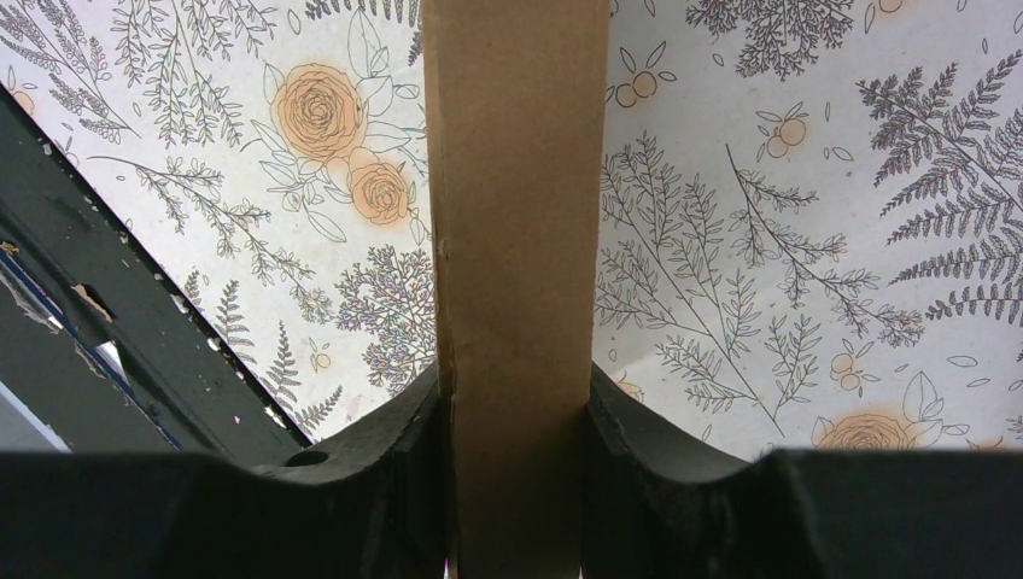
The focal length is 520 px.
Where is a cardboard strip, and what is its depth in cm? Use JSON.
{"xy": [516, 54], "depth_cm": 8.1}
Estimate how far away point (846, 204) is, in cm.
20.9
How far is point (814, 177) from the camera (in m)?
0.207
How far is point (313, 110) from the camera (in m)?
0.219
